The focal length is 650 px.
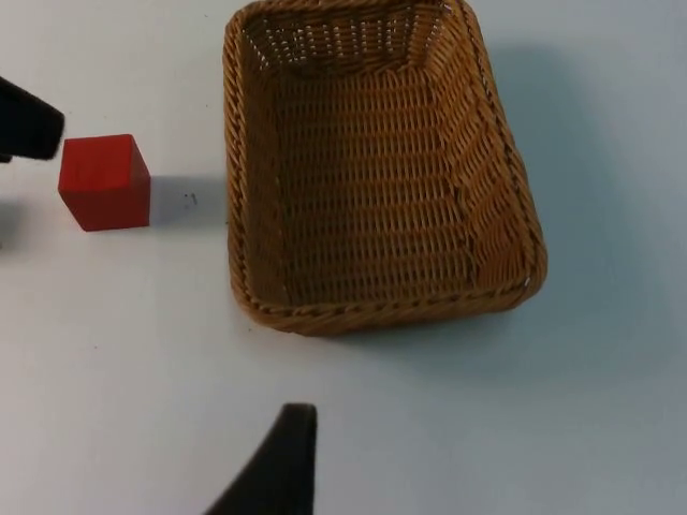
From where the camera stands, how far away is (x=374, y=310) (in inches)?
15.44

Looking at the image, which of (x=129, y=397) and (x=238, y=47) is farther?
(x=238, y=47)

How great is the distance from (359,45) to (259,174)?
17.0cm

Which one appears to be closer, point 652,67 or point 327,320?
point 327,320

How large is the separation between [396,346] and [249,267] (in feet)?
0.388

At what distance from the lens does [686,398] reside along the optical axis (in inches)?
16.99

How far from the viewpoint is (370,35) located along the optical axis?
0.558 metres

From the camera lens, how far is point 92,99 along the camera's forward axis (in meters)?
0.573

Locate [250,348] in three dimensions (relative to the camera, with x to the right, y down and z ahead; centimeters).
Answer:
(-6.4, 5.0, 45.3)

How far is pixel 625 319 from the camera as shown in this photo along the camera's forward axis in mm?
460

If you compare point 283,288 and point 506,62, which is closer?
point 283,288

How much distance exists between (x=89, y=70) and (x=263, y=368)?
33.4cm

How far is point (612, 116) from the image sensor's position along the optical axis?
55.4 cm

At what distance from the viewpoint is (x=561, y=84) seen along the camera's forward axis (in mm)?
573

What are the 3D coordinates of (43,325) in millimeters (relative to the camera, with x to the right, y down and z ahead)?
(-210, 35, 464)

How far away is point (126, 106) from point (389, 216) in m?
0.252

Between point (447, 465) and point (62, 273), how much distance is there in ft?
1.004

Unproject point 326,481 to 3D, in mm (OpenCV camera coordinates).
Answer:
(-10, 128, 408)

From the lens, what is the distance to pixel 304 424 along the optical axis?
0.106 meters

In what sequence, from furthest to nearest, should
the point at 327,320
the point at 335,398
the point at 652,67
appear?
the point at 652,67 > the point at 335,398 > the point at 327,320

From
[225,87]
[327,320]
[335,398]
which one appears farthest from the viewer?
[225,87]

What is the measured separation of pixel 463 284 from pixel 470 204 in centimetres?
6.4

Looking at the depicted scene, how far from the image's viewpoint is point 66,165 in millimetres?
471
